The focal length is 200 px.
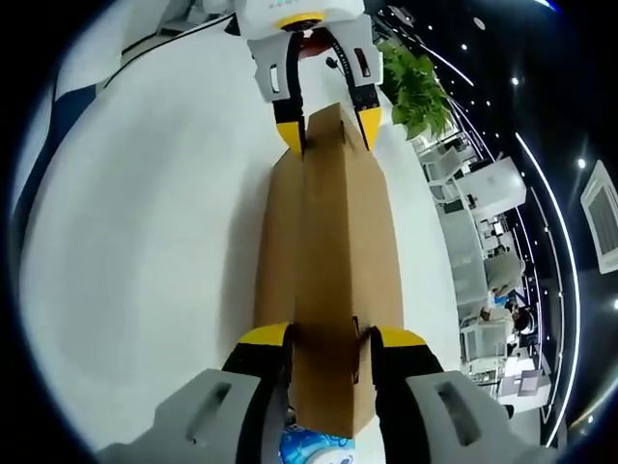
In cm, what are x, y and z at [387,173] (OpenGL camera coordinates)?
(21.0, 20.0, -59.7)

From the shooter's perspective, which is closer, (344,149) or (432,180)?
(344,149)

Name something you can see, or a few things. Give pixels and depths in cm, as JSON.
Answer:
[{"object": "box", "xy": [333, 232], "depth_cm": 13.2}, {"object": "green plant", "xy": [416, 87], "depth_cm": 43.8}]

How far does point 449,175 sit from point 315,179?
2444 millimetres

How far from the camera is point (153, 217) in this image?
0.530ft

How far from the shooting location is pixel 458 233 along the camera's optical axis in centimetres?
82.9

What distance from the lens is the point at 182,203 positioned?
0.621 feet

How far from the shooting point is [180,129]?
8.01 inches

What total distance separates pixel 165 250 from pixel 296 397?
0.18 metres

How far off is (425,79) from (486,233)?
5.36 m

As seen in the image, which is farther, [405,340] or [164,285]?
[164,285]

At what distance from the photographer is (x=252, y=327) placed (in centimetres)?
20.0

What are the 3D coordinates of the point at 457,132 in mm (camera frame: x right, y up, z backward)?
(4017, 3073, -4456)

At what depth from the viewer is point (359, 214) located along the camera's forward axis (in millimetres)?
150

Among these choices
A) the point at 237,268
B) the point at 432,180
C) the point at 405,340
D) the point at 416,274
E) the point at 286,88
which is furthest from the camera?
the point at 432,180

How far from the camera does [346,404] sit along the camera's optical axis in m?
0.09

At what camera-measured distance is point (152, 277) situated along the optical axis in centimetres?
14.6

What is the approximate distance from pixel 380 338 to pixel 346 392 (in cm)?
3.9
